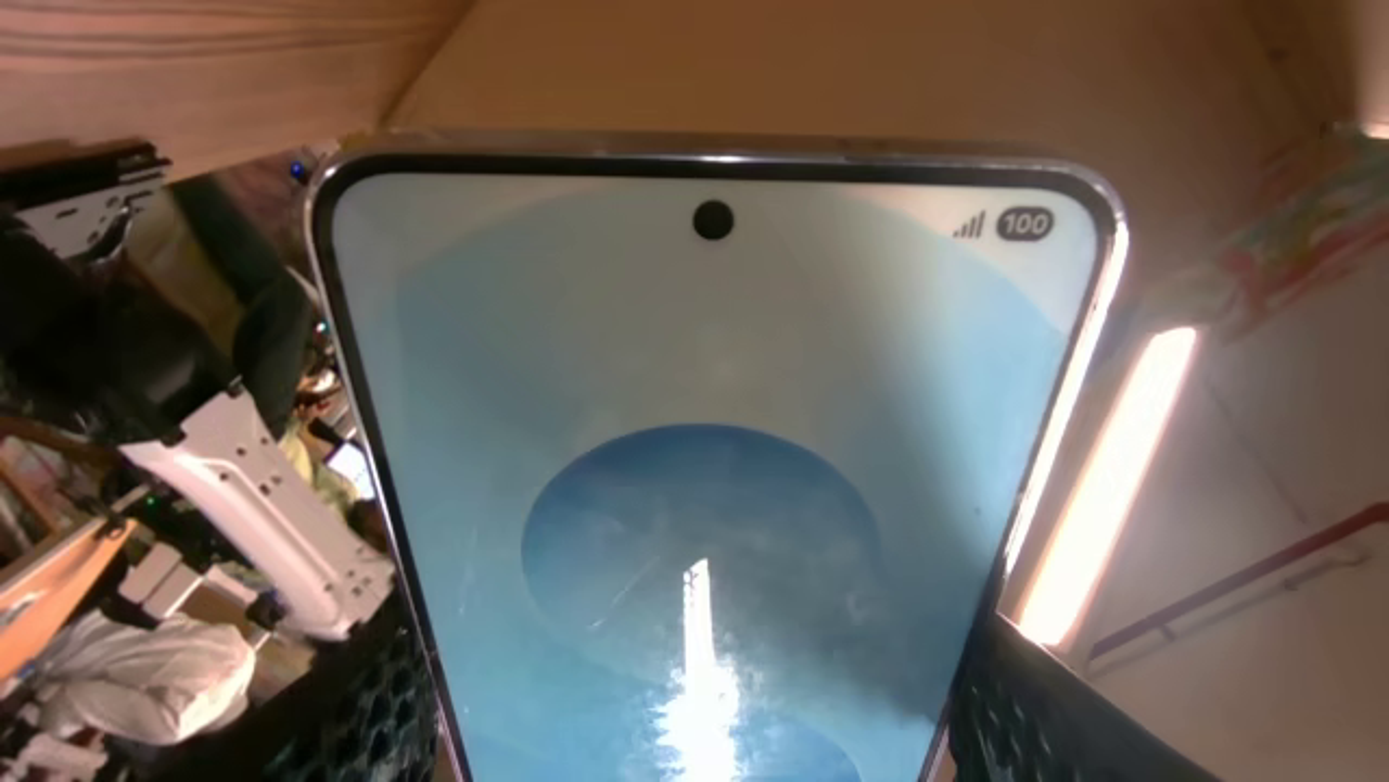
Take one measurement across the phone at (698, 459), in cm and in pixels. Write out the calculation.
True span ≈ 7.0 cm
Edges: (370, 459), (1049, 459)
Span in the image = 1049 - 370 = 679 px
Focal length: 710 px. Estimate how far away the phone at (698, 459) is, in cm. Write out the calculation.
Depth = focal length · true span / span in the image = 710 · 7.0 / 679 = 7.3 cm
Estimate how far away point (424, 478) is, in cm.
7.5
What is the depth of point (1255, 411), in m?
1.98
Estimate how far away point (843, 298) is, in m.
0.06
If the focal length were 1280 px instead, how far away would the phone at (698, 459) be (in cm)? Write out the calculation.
Depth = focal length · true span / span in the image = 1280 · 7.0 / 679 = 13.2 cm
